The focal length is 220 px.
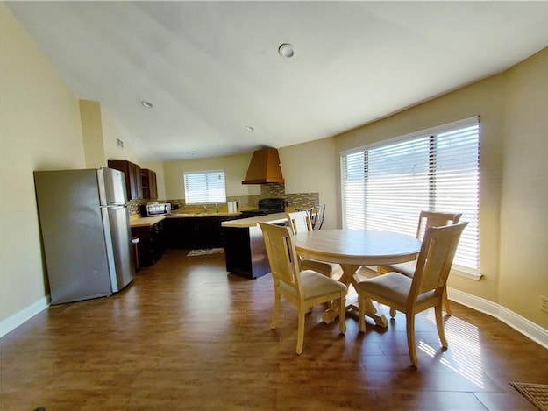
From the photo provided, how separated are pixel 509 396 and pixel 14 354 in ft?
11.5

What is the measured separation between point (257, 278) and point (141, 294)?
59.4 inches

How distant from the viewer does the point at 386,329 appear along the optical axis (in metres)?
1.90

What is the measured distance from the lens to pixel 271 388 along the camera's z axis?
1362mm

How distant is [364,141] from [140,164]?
5054 mm

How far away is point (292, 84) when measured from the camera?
106 inches

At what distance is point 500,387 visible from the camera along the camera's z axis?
4.27 feet

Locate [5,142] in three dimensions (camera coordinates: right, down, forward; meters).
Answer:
(-2.67, -0.63, 2.20)

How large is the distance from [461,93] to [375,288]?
2148mm

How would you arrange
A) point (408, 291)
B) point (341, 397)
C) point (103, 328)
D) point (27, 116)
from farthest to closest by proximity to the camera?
point (27, 116), point (103, 328), point (408, 291), point (341, 397)

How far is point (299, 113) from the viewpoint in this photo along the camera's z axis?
333cm

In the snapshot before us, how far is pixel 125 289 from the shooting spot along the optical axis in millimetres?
2987

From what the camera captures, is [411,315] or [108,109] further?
[108,109]

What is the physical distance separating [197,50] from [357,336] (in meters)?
3.24

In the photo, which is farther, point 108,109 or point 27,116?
point 108,109

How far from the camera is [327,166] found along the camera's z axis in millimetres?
4137

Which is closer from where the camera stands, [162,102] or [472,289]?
[472,289]

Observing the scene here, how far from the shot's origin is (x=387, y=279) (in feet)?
5.86

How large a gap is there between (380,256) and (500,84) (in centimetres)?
196

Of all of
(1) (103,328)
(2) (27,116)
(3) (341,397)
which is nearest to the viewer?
(3) (341,397)

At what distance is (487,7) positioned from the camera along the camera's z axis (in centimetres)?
144

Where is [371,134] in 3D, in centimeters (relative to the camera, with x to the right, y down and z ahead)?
(147, -107, 327)

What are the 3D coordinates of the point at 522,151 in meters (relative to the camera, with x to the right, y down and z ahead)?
(2.07, -0.45, 1.79)
